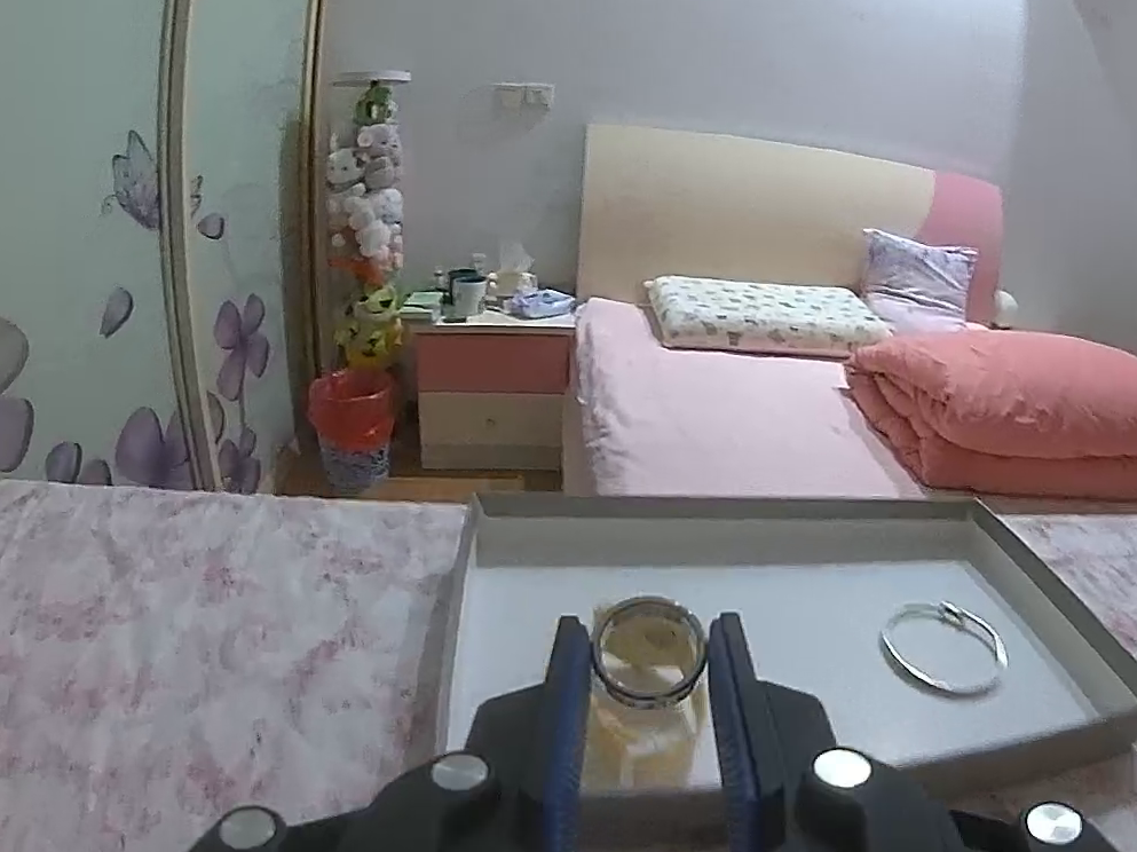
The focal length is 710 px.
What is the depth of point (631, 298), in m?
2.136
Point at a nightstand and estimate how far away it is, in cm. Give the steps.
Location: (496, 373)
Endpoints: (492, 310), (492, 468)
Apparent size = 468 - 310 = 158 px
Real size ≈ 45.9 cm
Distance from the camera = focal length * real size / apparent size = 710 * 45.9 / 158 = 206.3 cm
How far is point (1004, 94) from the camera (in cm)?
204.5
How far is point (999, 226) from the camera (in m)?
2.175
